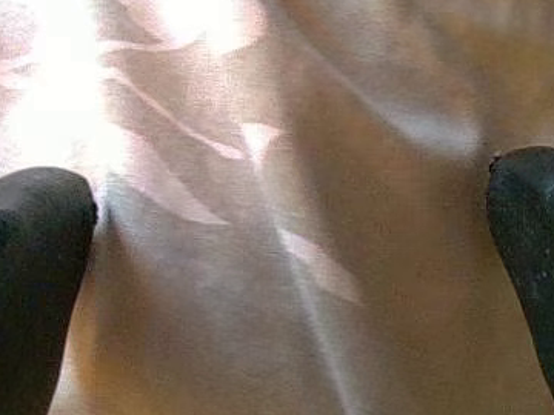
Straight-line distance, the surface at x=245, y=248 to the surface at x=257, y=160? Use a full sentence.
The surface at x=257, y=160 lies at a distance from the surface at x=245, y=248 of about 1.4 cm.
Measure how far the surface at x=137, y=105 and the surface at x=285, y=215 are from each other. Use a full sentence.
A string stretched from the surface at x=137, y=105 to the surface at x=285, y=215 would measure 3.1 cm.
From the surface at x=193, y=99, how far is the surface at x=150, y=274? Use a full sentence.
The Euclidean distance from the surface at x=193, y=99 to the surface at x=150, y=274 measures 2.9 cm.
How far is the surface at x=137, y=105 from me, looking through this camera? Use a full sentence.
Judging by eye, the surface at x=137, y=105 is 10.2 cm from the camera.
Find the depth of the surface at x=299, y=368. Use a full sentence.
The camera sees the surface at x=299, y=368 at a depth of 9.7 cm.
